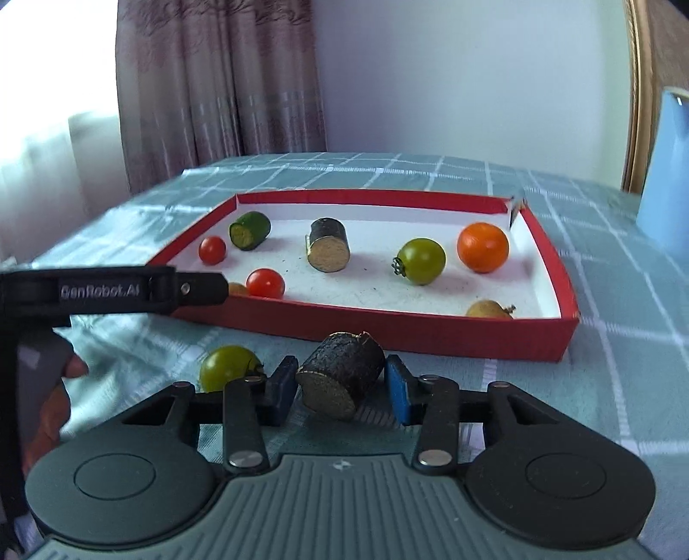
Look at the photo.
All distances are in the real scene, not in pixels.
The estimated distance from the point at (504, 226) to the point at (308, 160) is 17.7 in.
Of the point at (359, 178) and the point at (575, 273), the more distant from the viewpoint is the point at (359, 178).
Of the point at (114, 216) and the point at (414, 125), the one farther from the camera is the point at (414, 125).
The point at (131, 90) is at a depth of 26.2 in.
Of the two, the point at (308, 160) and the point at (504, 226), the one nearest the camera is the point at (504, 226).
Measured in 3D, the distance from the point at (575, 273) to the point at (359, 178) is 13.4 in.
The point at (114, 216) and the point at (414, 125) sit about 40.9 in from each other.
